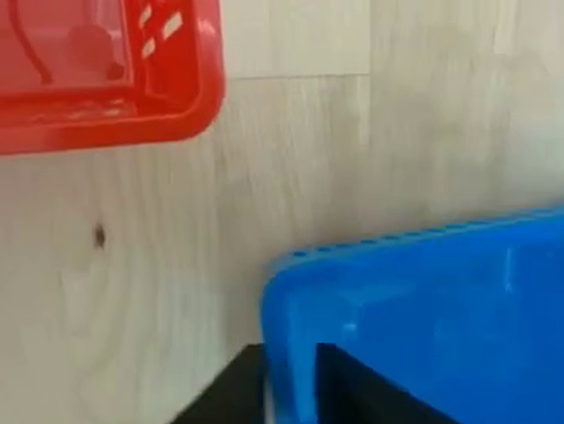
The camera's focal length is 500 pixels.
**Question:** Would turning the camera left swing it away from or toward the blue basket at column 538, row 319?
**Answer:** away from

**Question:** From which side should air be blown at the blue basket at column 538, row 319 to move it toward the photo's middle, right or left?
**Answer:** right

